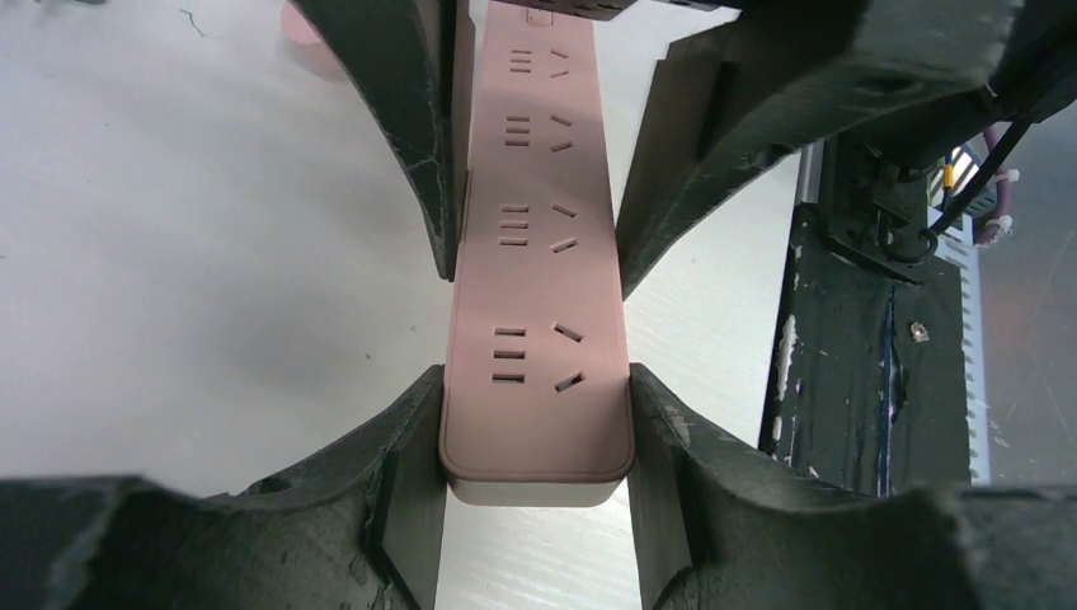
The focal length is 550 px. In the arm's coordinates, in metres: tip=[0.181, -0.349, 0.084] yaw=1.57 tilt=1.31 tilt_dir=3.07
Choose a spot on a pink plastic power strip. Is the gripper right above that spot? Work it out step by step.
Pink plastic power strip: pixel (536, 416)
Going straight down, the gripper lands at: (540, 375)
Error right in the image ≈ -0.007 m
Error up in the image ≈ -0.017 m
Image right, in the arm's axes = (cos(yaw), sin(yaw)) = (cos(1.57), sin(1.57)) = (0.001, 1.000)
Image up, in the arm's axes = (-sin(yaw), cos(yaw)) = (-1.000, 0.001)
Move = error right × image right + error up × image up = -0.007 × (0.001, 1.000) + (-0.017) × (-1.000, 0.001) = (0.017, -0.007) m
Target = tip + move = (0.181, -0.349) + (0.017, -0.007) = (0.198, -0.356) m
Length of the move = √(0.017² + (-0.007)²) = 0.018 m
Lined up (within 0.02 m)? 0.018 < 0.02, so yes
